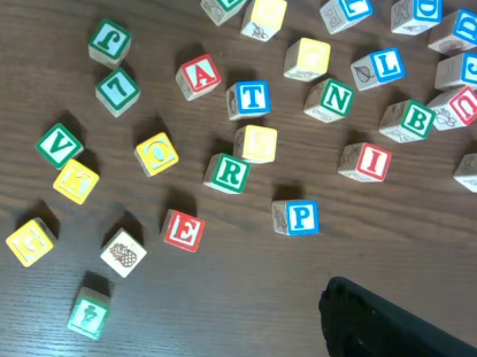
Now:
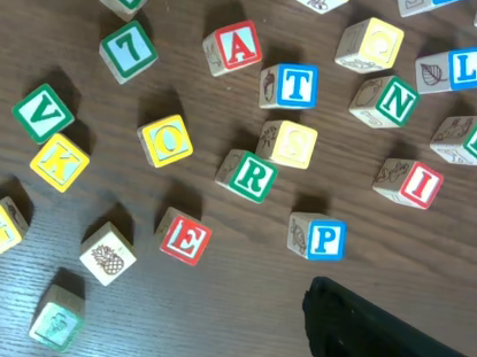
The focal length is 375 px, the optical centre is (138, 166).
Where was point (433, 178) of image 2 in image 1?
[382, 154]
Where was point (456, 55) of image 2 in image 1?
[377, 56]
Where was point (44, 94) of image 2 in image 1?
[58, 131]
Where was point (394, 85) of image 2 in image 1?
[332, 85]
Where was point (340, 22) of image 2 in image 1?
[282, 45]
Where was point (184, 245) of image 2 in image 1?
[183, 235]
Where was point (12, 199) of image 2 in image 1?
[41, 218]
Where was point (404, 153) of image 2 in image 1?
[357, 139]
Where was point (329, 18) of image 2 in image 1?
[272, 44]
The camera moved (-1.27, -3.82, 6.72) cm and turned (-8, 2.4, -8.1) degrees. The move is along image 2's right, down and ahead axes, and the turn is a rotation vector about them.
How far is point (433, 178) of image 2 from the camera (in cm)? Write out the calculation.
Same point in image 1: (382, 154)
Lens distortion: too large to triangulate
Estimated depth ~ 29.0 cm
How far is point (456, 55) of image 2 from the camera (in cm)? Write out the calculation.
Same point in image 1: (377, 56)
Lens distortion: too large to triangulate
Estimated depth ~ 28.3 cm
